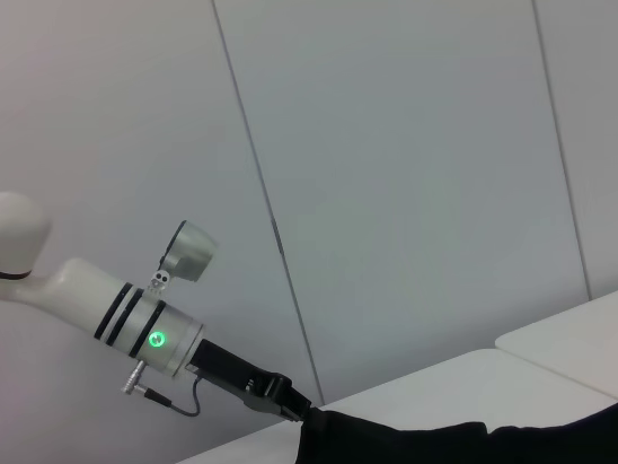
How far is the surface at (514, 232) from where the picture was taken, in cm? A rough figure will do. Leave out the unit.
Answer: 93
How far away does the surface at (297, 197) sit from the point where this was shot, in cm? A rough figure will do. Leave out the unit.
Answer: 87
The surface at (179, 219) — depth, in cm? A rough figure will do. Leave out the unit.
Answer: 84
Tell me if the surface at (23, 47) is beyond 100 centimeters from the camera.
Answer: nope
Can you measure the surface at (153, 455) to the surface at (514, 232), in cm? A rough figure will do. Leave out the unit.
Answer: 56
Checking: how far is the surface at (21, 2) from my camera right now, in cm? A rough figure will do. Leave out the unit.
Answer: 76
